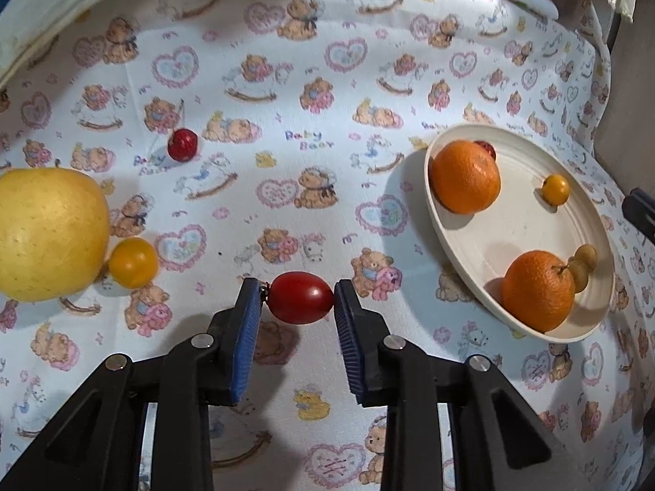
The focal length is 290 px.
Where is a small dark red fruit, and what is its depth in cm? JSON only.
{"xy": [299, 298], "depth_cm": 11.3}
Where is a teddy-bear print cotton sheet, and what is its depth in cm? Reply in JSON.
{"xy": [315, 76], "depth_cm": 21.6}
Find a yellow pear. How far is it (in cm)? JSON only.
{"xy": [44, 221], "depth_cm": 9.6}
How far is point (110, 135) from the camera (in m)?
0.205
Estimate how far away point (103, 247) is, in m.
0.135
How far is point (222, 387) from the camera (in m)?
0.065
